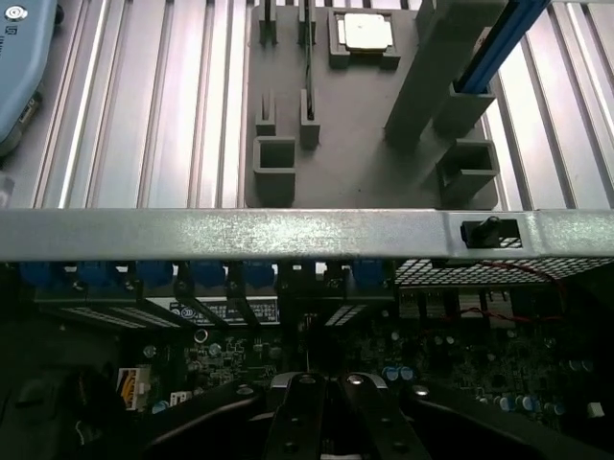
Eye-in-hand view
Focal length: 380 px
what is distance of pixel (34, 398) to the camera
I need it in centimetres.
15.9 centimetres

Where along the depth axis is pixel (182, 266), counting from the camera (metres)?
0.150 metres

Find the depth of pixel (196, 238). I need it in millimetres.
114 millimetres

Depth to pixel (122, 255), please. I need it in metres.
0.112 metres

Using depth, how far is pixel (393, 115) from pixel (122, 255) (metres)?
0.246 metres

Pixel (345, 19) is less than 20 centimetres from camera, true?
no

